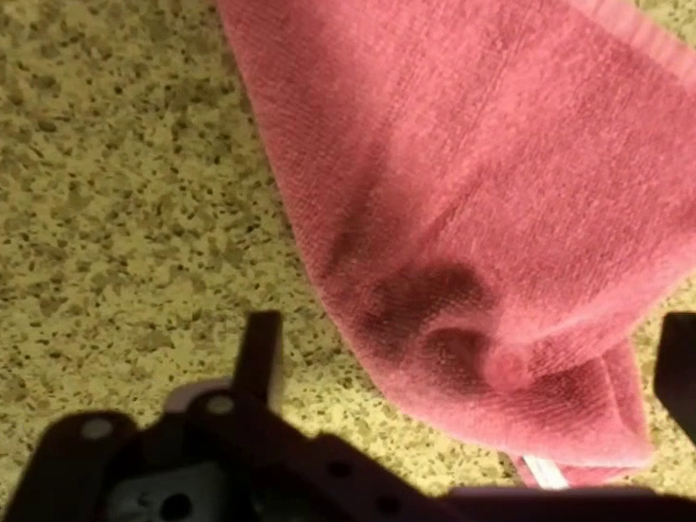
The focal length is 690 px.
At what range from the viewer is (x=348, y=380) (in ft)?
0.892

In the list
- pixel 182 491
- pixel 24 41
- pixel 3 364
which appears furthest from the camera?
pixel 3 364

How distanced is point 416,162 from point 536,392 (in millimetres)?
93

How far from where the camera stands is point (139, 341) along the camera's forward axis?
25.3 centimetres

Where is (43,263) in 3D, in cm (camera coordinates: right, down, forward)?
(-10.6, 0.1, 24.1)

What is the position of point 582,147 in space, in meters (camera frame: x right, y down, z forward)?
(0.085, -0.041, 0.253)

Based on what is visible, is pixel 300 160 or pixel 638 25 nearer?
pixel 300 160

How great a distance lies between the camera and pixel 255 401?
0.117m

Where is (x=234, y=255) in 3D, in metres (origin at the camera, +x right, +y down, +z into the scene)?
(-0.042, -0.002, 0.253)

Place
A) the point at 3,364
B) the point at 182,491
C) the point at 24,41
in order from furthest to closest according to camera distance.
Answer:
the point at 3,364 > the point at 24,41 > the point at 182,491

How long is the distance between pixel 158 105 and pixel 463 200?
11.1cm

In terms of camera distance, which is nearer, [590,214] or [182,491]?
[182,491]

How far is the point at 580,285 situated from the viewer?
0.241 m

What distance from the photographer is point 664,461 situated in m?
0.309

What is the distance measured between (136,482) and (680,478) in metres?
0.283

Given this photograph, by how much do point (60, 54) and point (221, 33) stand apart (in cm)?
5.3

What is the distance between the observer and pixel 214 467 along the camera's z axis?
0.108m

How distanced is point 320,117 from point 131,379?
11.8 centimetres

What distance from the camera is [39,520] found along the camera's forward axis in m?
0.087

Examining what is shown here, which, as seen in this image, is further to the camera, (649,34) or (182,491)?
(649,34)

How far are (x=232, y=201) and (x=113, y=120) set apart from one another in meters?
0.048

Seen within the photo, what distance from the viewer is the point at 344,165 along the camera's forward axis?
0.238 metres

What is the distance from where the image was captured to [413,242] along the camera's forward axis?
244 mm
